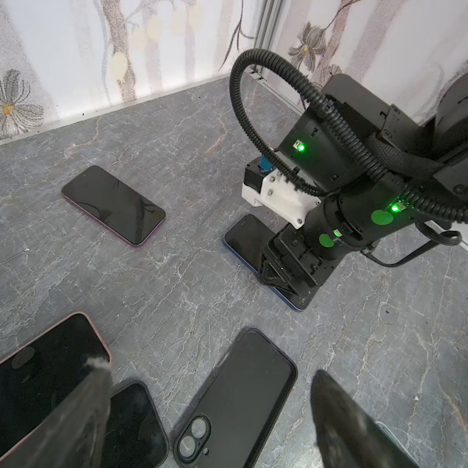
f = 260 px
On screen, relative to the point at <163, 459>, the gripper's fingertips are higher.
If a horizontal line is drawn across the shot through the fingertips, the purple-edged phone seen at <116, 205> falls above it.
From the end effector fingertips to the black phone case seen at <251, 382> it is 9.3 inches.
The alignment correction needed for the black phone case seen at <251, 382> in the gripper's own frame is 2.0 inches to the right and 7.5 inches down.
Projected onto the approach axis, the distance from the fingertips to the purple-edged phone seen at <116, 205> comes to 11.7 inches.
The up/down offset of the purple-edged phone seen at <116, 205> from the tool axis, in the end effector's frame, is 2.1 inches down.
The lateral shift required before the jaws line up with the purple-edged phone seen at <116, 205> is 5.2 inches to the left.
